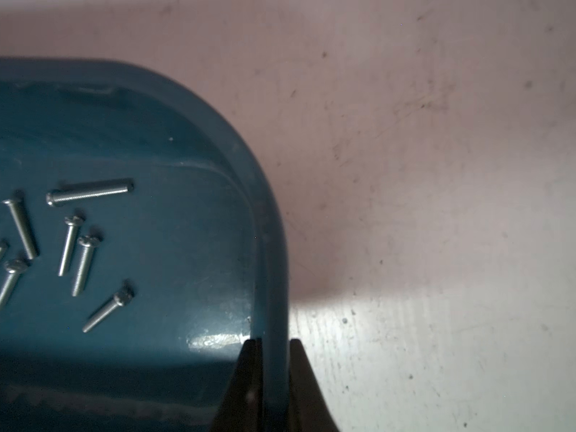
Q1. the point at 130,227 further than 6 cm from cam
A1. yes

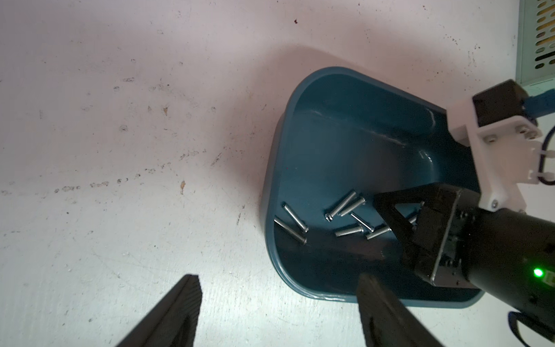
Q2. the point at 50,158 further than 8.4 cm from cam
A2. yes

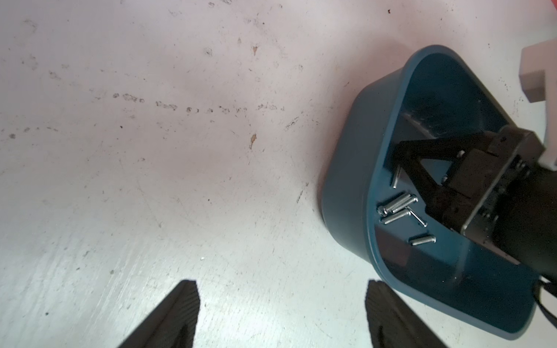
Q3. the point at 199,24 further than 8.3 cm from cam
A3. yes

